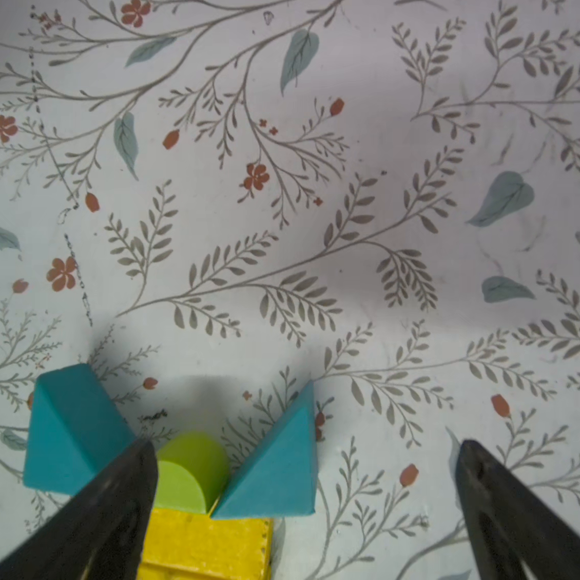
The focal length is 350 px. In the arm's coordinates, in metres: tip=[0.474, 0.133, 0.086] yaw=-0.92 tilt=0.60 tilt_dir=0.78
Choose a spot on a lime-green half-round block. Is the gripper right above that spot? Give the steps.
Lime-green half-round block: pixel (193, 461)
Spot straight below the gripper: (322, 402)
Offset right in the image ≈ -0.052 m
Offset up in the image ≈ -0.018 m
Image right, in the arm's axes = (cos(yaw), sin(yaw)) = (cos(-0.92), sin(-0.92)) = (0.606, -0.796)
Image up, in the arm's axes = (-sin(yaw), cos(yaw)) = (0.796, 0.606)
Move = offset right × image right + offset up × image up = -0.052 × (0.606, -0.796) + (-0.018) × (0.796, 0.606) = (-0.046, 0.030) m
Target = tip + move = (0.474, 0.133) + (-0.046, 0.030) = (0.428, 0.163) m
Length of the move = √((-0.046)² + 0.030²) = 0.055 m
Lined up (within 0.02 m)? 0.055 ≥ 0.02, so no
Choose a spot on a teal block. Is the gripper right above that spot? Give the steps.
Teal block: pixel (80, 433)
Spot straight below the gripper: (322, 402)
Offset right in the image ≈ -0.099 m
Offset up in the image ≈ -0.009 m
Image right, in the arm's axes = (cos(yaw), sin(yaw)) = (cos(-0.92), sin(-0.92)) = (0.606, -0.796)
Image up, in the arm's axes = (-sin(yaw), cos(yaw)) = (0.796, 0.606)
Move = offset right × image right + offset up × image up = -0.099 × (0.606, -0.796) + (-0.009) × (0.796, 0.606) = (-0.067, 0.073) m
Target = tip + move = (0.474, 0.133) + (-0.067, 0.073) = (0.407, 0.206) m
Length of the move = √((-0.067)² + 0.073²) = 0.099 m
Lined up (within 0.02 m)? 0.099 ≥ 0.02, so no
